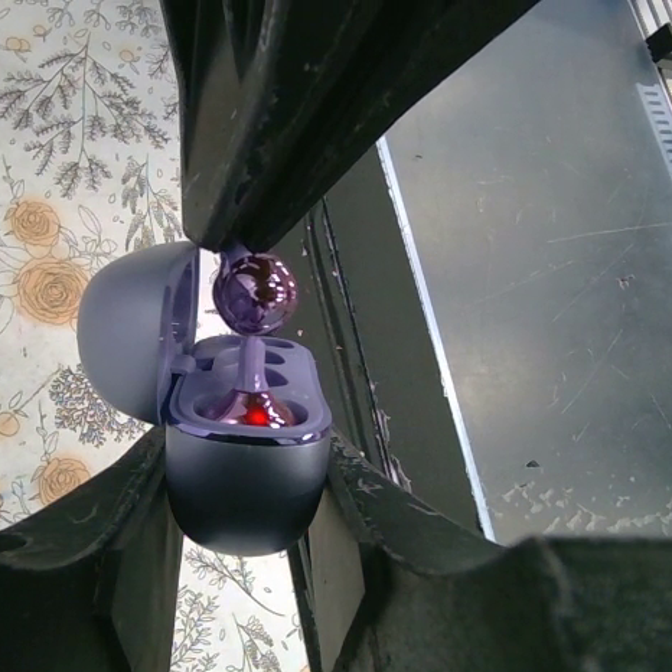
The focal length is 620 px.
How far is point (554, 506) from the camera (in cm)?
42.7
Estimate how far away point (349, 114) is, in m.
0.093
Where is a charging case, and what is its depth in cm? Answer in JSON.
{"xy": [245, 469], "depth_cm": 9.3}
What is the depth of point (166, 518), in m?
0.088
